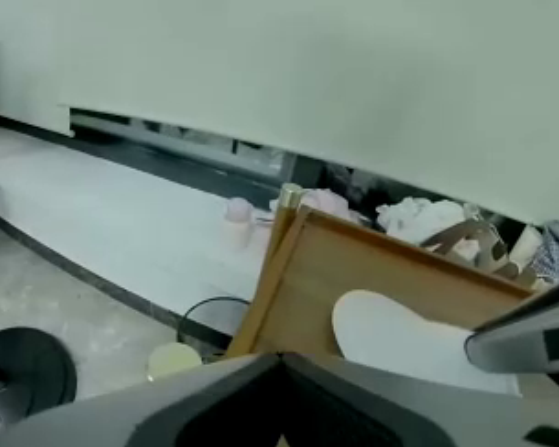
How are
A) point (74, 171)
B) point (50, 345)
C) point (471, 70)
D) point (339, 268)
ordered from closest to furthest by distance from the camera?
point (339, 268)
point (471, 70)
point (50, 345)
point (74, 171)

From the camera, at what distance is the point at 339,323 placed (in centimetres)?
20.0

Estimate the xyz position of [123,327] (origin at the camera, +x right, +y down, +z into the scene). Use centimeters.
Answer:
(-52.9, 35.4, 83.4)

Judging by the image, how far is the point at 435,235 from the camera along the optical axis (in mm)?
565

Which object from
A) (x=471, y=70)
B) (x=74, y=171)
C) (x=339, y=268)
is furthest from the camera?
(x=74, y=171)

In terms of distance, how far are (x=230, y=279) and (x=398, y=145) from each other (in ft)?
1.795

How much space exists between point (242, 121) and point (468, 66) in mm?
560

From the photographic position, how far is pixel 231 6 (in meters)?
0.536

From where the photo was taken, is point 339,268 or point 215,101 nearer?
point 339,268

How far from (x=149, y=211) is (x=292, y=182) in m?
0.437

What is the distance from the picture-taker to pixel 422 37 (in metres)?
0.498

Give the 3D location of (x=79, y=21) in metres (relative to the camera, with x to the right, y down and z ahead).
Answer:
(-0.589, -0.600, 0.595)

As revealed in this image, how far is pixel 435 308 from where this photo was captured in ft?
0.841

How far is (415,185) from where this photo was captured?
2.265 ft

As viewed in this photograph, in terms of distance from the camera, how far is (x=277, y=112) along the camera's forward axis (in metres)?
0.653

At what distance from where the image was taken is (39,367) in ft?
2.013

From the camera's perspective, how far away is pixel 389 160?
666mm

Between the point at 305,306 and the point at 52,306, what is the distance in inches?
41.33

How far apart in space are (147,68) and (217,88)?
213mm

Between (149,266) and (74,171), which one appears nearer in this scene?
(149,266)

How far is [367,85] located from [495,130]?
347 mm

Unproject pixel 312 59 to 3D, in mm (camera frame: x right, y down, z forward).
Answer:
(76, -375, 572)

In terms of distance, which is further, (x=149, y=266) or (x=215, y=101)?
(x=149, y=266)
